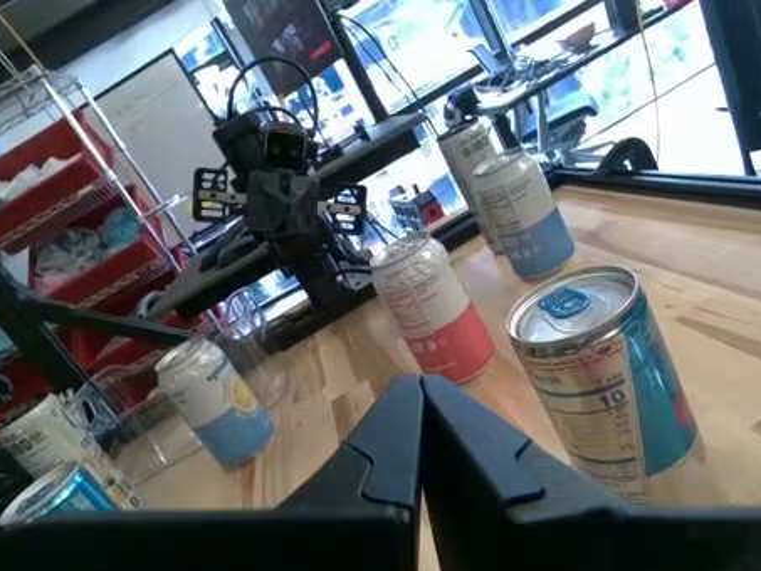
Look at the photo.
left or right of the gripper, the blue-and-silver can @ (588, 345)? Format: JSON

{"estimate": "right"}

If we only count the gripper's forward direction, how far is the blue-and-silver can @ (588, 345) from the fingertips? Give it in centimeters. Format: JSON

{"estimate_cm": 7.8}

